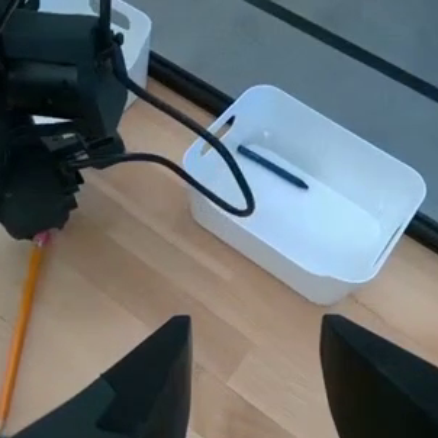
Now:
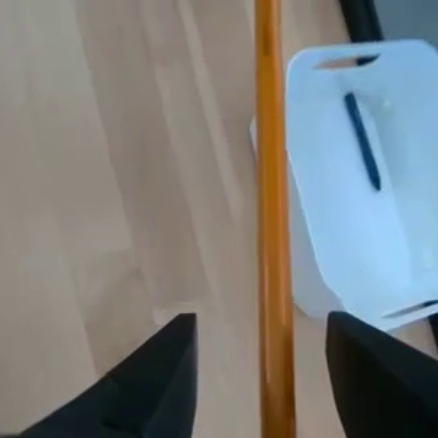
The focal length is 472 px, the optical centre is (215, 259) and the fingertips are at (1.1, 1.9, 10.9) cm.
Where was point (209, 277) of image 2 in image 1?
[244, 333]
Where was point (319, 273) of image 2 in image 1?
[306, 270]
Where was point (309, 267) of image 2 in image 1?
[297, 272]
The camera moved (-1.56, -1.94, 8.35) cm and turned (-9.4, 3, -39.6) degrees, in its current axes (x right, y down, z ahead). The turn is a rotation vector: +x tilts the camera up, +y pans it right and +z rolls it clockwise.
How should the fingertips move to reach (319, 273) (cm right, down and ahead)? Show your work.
In image 1: (306, 270)
Lens distortion: small
Without the rotation = (306, 270) rotated by (9.4, -3, 39.6) degrees = (280, 246)
Parallax in x = 280 - 319 = -39 px
Pixels from centre = 280 - 215 = 65 px
Depth = (focal length * move right - pixels from centre * move ahead) / parallax = (472 * (-1.56) - 65 * 8.35) / (-39) = (-736.32 - 542.75) / (-39) = -1279.07 / (-39) = 32.8 cm
Right of the camera = (x - centre x) * depth / focal length = (319 - 215) * 32.8 / 472 = 7.2 cm
Down from the camera = (y - centre y) * depth / focal length = (273 - 259) * 32.8 / 472 = 1.0 cm
From the fingertips = (right, down, depth) - fingertips = (7.2, 1.0, 32.8) - (1.1, 1.9, 10.9) = (6.1, -0.9, 21.9) cm
Between the fingers? no
